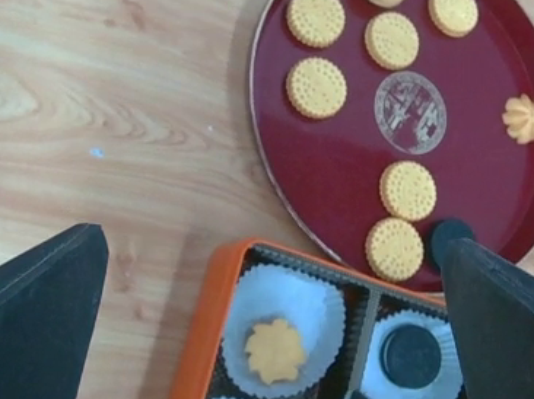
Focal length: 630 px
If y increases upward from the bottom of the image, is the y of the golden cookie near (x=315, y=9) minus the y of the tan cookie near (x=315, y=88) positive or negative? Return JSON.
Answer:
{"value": "positive"}
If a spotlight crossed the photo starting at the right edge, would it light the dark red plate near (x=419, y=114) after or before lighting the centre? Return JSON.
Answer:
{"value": "before"}
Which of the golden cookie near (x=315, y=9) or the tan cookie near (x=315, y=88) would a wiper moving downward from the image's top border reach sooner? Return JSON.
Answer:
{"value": "the golden cookie"}
